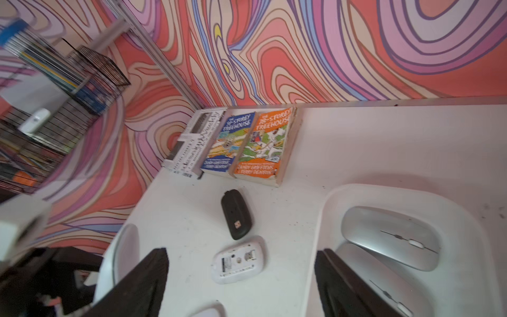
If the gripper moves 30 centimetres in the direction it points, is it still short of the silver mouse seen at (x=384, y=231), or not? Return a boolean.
false
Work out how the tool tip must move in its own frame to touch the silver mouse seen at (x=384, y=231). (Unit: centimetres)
right 21.0 centimetres, down 12.5 centimetres and forward 13.3 centimetres
